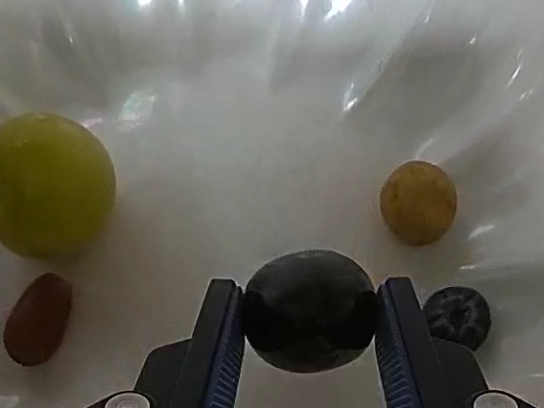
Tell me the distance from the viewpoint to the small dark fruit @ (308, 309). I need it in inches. 4.4 in
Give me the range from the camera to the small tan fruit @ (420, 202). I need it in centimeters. 19.0 cm
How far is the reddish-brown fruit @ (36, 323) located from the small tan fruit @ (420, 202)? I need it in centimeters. 13.1 cm
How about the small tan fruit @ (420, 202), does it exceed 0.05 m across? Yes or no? No
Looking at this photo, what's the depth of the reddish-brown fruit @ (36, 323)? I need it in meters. 0.169 m
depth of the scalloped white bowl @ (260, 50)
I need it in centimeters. 24.0 cm
